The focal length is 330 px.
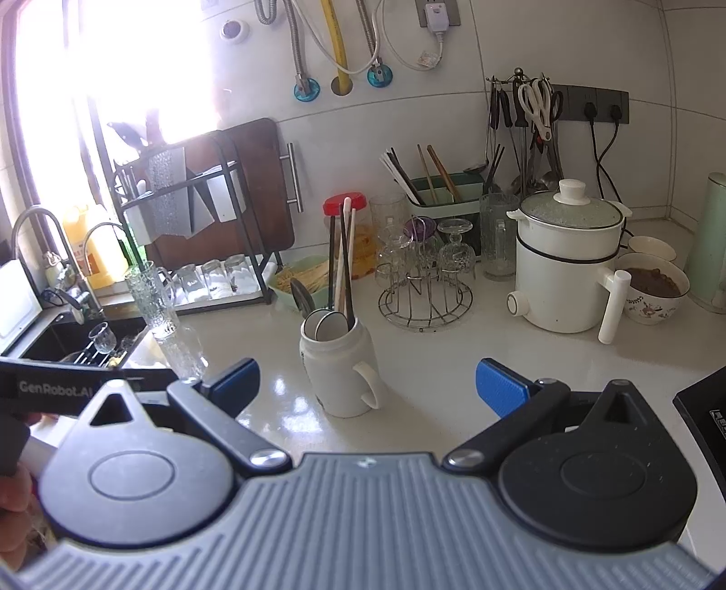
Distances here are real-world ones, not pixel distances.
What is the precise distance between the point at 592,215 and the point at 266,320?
593 mm

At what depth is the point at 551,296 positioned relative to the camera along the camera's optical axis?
434 mm

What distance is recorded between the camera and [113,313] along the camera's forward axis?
800 mm

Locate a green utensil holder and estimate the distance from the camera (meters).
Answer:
(447, 195), 0.664 meters

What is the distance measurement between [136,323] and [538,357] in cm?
94.2

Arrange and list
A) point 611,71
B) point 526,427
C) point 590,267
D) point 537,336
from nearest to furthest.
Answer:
point 526,427
point 590,267
point 537,336
point 611,71

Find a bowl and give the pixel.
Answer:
(655, 288)

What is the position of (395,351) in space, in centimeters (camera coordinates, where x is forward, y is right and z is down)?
(50.2, 4.2, 11.0)

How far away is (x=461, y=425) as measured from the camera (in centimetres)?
36.2

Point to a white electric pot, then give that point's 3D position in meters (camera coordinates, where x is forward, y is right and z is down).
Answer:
[565, 268], at (0.399, 0.267, -0.015)

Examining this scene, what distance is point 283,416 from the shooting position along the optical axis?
0.420 metres

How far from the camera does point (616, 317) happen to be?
0.363 metres

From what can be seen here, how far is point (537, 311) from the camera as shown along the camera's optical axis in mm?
464

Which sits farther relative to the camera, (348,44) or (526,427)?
(348,44)

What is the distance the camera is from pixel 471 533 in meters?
0.036

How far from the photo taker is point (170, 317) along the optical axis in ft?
2.145

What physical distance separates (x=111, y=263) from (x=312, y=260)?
0.756 m

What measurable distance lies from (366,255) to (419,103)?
0.353m

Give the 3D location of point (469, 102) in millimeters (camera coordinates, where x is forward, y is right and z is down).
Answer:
(633, 221, -383)

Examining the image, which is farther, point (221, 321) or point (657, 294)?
point (221, 321)
